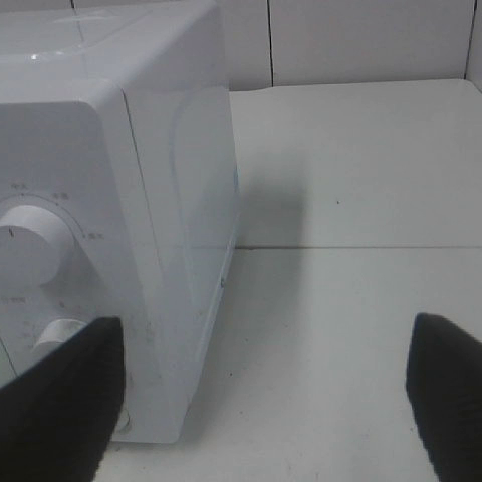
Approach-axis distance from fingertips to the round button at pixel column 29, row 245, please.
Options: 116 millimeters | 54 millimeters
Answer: 116 millimeters
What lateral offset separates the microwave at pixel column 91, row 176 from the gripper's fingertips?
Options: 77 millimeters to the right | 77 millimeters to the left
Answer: 77 millimeters to the left
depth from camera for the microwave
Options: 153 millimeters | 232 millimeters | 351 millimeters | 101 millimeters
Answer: 232 millimeters
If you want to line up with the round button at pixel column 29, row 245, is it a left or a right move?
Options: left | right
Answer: left
